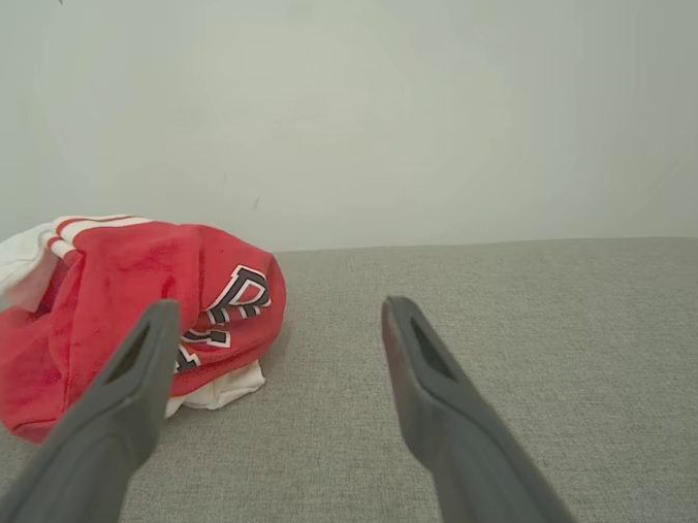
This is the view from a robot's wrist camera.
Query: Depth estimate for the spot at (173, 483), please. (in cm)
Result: Depth: 22.2 centimeters.
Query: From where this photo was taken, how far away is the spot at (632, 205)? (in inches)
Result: It's roughly 24.7 inches from the lens.
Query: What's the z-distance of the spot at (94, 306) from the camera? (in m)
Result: Close to 0.204 meters.
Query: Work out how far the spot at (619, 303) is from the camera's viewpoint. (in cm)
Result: I'd say 36.2 centimeters.
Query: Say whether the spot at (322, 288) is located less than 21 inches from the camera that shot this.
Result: yes
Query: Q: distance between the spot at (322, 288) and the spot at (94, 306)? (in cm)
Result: Estimated: 21.4 centimeters.
